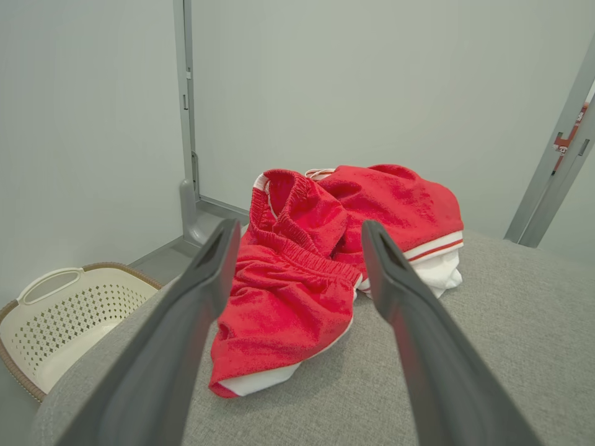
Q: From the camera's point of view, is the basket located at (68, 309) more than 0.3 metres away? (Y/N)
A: Y
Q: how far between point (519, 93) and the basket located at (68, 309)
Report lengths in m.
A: approximately 1.025 metres
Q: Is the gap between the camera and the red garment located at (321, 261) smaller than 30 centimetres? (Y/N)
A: Y
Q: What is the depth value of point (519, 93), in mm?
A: approximately 611 millimetres
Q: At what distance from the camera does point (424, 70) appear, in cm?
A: approximately 66.5 centimetres
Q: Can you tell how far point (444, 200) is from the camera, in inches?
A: approximately 13.3 inches
